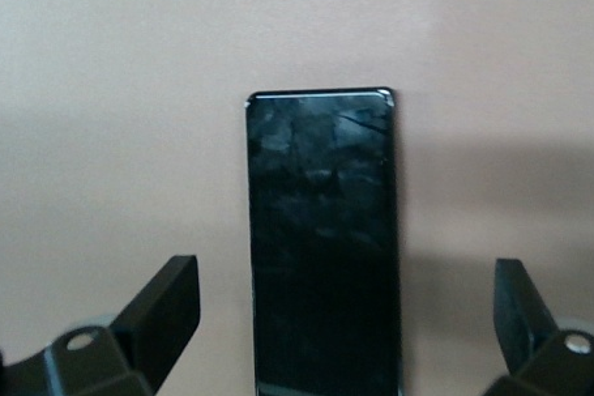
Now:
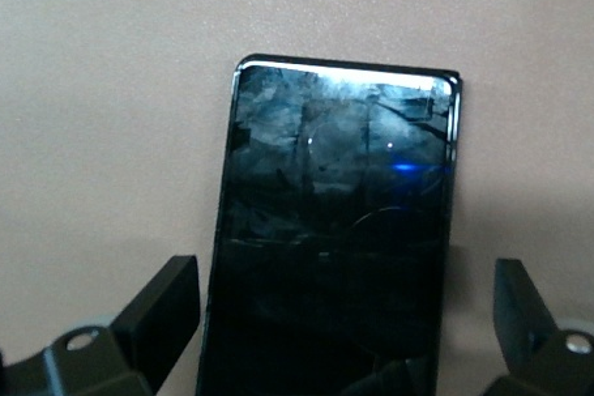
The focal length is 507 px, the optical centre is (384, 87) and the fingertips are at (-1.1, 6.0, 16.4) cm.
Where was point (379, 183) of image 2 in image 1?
[346, 165]
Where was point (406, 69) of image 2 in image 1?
[353, 90]
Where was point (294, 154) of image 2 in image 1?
[290, 155]
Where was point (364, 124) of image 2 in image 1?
[331, 129]
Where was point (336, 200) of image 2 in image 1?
[320, 180]
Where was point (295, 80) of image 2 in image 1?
[284, 106]
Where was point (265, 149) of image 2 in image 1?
[272, 153]
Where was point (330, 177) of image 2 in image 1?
[315, 166]
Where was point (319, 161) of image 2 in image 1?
[306, 157]
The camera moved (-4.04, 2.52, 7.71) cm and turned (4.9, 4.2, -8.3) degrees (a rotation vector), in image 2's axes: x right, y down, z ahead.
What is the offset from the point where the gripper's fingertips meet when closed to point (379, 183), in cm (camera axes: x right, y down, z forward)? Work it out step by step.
In image 1: (346, 165)
Lens distortion: small
Corrected for the turn = (346, 165) rotated by (-4.9, -4.2, 8.3) degrees = (293, 202)
Shift in x = 293 - 379 = -86 px
Pixels from centre = 293 - 384 = -91 px
Depth = (focal length * move right - pixels from centre * move ahead) / shift = (507 * (-4.04) - (-91) * 7.71) / (-86) = (-2048.28 - (-701.61)) / (-86) = -1346.67 / (-86) = 15.7 cm
Right of the camera = (x - centre x) * depth / focal length = (379 - 384) * 15.7 / 507 = -0.2 cm
Down from the camera = (y - centre y) * depth / focal length = (183 - 87) * 15.7 / 507 = 3.0 cm
Offset = (right, down, depth) - fingertips = (-0.2, 3.0, 15.7) - (-1.1, 6.0, 16.4) = (0.9, -3.0, -0.7) cm
Between the fingers? no
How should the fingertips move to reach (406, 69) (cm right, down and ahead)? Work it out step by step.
In image 1: (353, 90)
Lens distortion: small
Corrected for the turn = (353, 90) rotated by (-4.9, -4.2, 8.3) degrees = (312, 126)
Shift in x = 312 - 406 = -94 px
Pixels from centre = 312 - 384 = -72 px
Depth = (focal length * move right - pixels from centre * move ahead) / shift = (507 * (-4.04) - (-72) * 7.71) / (-94) = (-2048.28 - (-555.12)) / (-94) = -1493.16 / (-94) = 15.9 cm
Right of the camera = (x - centre x) * depth / focal length = (406 - 384) * 15.9 / 507 = 0.7 cm
Down from the camera = (y - centre y) * depth / focal length = (69 - 87) * 15.9 / 507 = -0.6 cm
Offset = (right, down, depth) - fingertips = (0.7, -0.6, 15.9) - (-1.1, 6.0, 16.4) = (1.8, -6.6, -0.5) cm
Between the fingers? no
